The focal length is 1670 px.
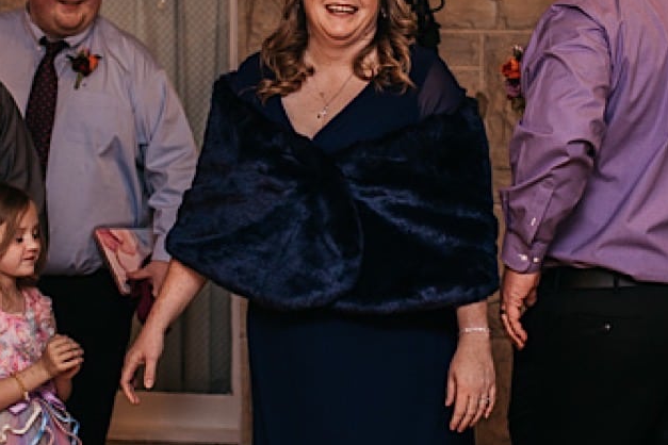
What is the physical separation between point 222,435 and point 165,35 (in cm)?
127

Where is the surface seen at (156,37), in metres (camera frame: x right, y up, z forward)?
(-0.56, 0.59, 5.27)

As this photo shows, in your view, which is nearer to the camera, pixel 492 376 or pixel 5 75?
pixel 492 376

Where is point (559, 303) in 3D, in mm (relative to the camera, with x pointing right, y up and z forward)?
(455, -163, 3396)

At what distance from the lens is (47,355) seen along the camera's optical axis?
3.54 meters

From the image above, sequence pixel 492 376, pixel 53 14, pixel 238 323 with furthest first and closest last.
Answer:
pixel 238 323, pixel 53 14, pixel 492 376

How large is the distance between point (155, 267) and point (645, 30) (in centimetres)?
151

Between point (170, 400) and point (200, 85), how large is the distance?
1.00 metres

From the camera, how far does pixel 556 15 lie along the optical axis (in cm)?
340

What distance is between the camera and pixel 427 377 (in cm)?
314

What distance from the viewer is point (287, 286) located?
309 centimetres

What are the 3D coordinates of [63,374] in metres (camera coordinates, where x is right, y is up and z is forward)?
(-0.58, -0.32, 3.60)

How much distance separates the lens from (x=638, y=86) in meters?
3.32

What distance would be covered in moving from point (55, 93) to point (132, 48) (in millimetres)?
255

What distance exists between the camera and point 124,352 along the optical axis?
4.40 meters

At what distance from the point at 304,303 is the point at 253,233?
17cm

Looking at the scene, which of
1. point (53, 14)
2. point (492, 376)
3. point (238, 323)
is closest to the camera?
point (492, 376)

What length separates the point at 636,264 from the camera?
3331 millimetres

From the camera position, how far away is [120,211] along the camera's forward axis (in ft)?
14.3

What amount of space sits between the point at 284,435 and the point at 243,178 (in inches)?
19.2

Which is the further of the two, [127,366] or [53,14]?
[53,14]

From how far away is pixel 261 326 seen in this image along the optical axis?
3.18 meters

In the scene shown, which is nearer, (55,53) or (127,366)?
(127,366)
